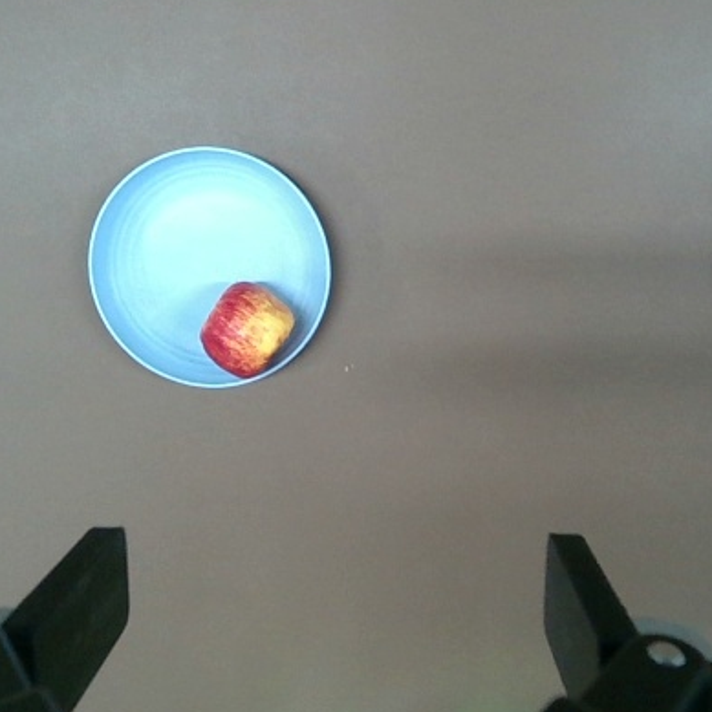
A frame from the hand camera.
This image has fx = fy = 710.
In camera terms, the target is the blue plate near x=185, y=233: what left/right, up/down and forward/back move should the apple near x=249, y=328 make to get there?
(A) 2.5 inches right, 3.1 inches up, 2.1 inches forward
(B) 2.5 inches left, 3.1 inches up, 2.1 inches forward
(C) 2.5 inches right, 3.1 inches down, 2.1 inches forward
(D) 2.5 inches left, 3.1 inches down, 2.1 inches forward
Answer: (B)
Is the measured width of the blue plate near x=185, y=233 above 10 inches?
(A) No
(B) Yes
Answer: (A)
